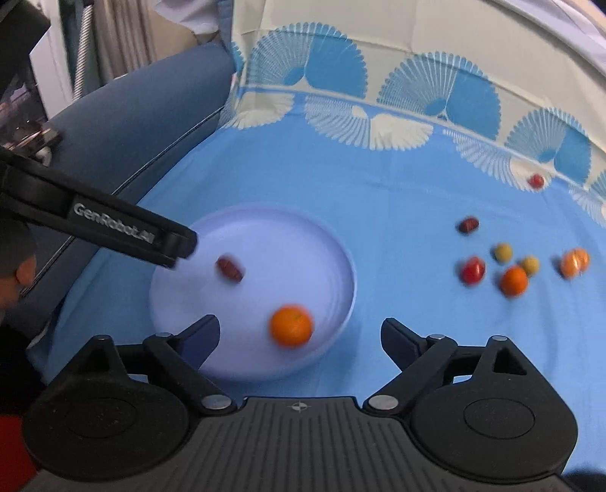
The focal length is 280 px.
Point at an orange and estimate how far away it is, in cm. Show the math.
Location: (291, 323)
Edges: (269, 326), (313, 326)
Span in pixels = 313 - 269 = 44 px
Real span ≈ 3.7 cm
Distance = focal length * real span / span in pixels = 280 * 3.7 / 44 = 23.5 cm
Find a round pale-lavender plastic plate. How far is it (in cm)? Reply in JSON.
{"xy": [291, 258], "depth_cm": 30.0}
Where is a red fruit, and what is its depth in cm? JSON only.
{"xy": [472, 272], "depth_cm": 27.1}
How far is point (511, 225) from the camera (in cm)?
33.9
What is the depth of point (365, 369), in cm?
22.6
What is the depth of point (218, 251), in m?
0.30
